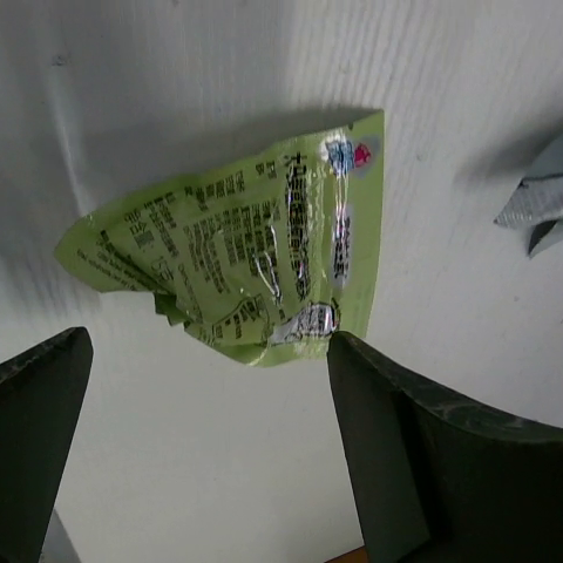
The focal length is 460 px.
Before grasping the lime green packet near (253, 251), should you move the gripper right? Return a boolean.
True
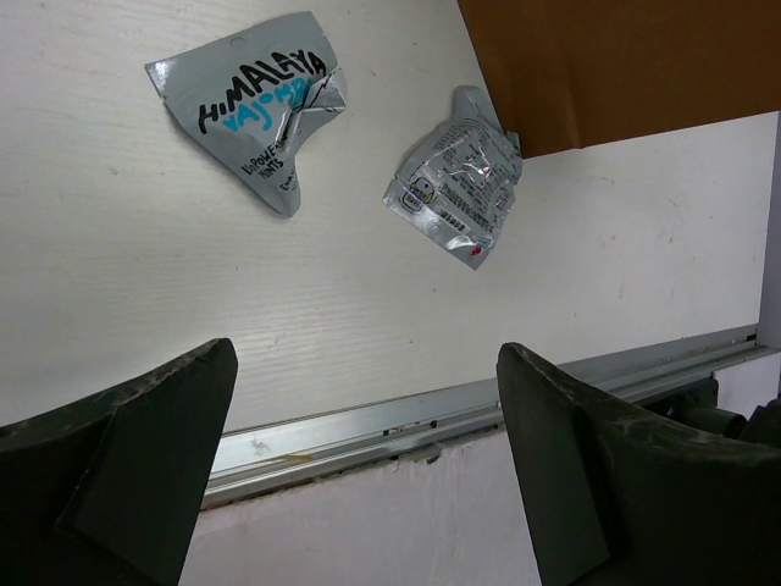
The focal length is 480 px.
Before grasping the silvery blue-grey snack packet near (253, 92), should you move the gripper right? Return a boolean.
False
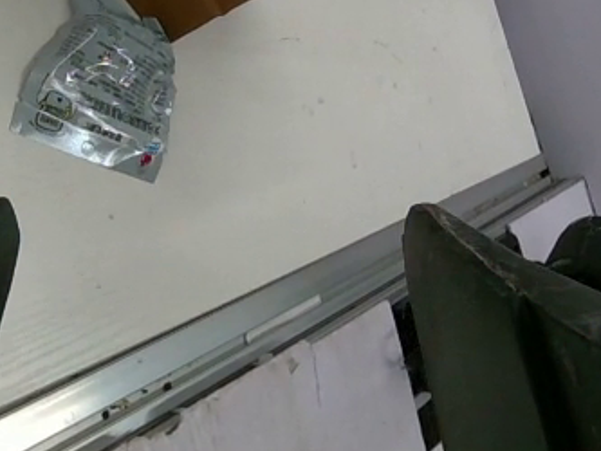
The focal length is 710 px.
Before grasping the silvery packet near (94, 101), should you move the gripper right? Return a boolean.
False
